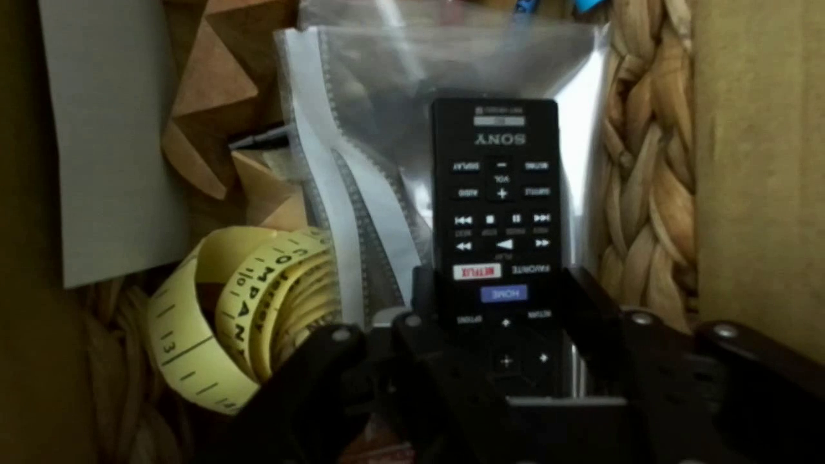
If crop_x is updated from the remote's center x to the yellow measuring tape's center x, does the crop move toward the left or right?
left

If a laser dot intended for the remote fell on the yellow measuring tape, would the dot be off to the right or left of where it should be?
left

